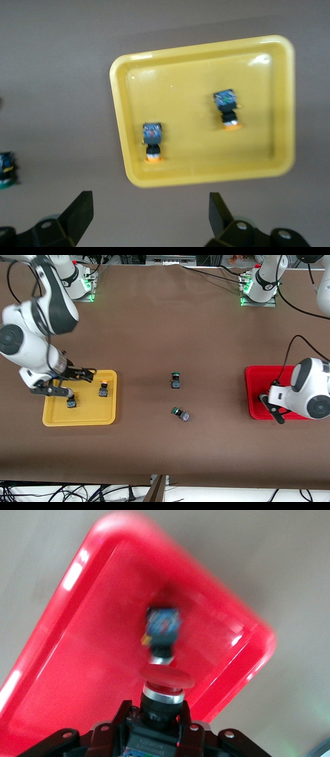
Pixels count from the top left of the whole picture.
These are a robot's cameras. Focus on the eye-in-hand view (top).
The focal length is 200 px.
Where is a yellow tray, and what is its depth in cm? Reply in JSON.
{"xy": [196, 67], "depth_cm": 38.8}
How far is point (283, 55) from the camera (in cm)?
35.3
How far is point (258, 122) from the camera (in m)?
0.401
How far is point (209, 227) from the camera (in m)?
0.449
